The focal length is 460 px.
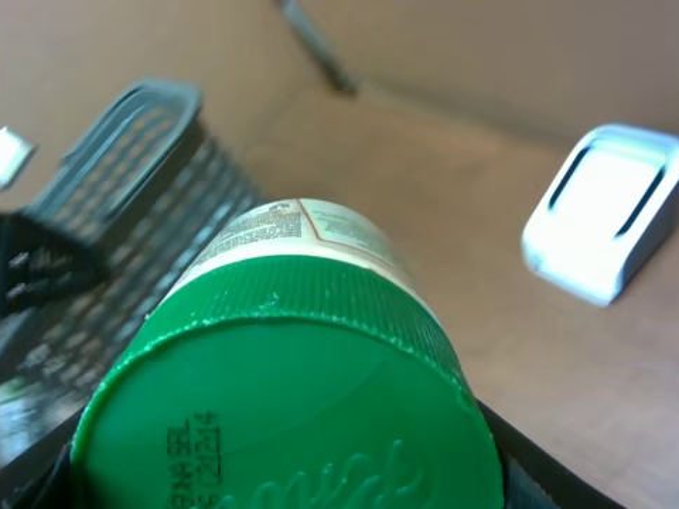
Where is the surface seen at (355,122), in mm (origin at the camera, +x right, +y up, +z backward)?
(27, 232, -809)

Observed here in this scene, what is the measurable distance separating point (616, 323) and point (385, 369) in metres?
0.437

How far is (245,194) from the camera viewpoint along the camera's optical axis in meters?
0.583

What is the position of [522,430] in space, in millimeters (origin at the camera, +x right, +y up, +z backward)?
(160, -155, -417)

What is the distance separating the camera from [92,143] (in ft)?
2.147

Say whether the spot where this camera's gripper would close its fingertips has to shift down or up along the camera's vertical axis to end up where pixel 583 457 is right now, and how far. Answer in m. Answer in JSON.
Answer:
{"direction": "down", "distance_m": 0.129}

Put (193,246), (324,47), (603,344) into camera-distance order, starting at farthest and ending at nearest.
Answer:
1. (324,47)
2. (193,246)
3. (603,344)

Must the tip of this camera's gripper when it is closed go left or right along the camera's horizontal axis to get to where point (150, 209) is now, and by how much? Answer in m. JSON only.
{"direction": "left", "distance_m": 0.200}

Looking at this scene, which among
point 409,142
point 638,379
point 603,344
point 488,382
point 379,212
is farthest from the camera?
point 409,142

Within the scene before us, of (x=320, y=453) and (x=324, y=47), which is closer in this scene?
(x=320, y=453)

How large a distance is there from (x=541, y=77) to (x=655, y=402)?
32.9 centimetres

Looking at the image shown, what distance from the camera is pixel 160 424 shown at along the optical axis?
6.4cm

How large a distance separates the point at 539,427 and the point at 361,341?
0.411 m

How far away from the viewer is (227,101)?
921mm

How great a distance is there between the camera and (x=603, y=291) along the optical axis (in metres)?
0.416

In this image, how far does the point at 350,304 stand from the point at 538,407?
414 millimetres

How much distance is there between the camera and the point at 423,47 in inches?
24.22

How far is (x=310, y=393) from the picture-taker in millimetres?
64

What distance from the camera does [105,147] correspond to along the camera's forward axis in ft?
2.184

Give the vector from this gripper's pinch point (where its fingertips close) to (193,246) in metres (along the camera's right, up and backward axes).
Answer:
(-0.170, 0.044, -0.452)

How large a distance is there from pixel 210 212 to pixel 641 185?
43.0 centimetres

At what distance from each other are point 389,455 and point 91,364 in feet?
1.751

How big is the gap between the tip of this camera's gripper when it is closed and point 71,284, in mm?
299

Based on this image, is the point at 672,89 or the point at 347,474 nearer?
the point at 347,474

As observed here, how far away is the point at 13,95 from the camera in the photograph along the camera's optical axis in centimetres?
69.3

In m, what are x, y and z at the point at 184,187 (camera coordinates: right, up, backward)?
(-0.176, 0.076, -0.507)

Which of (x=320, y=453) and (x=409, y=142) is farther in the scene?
(x=409, y=142)
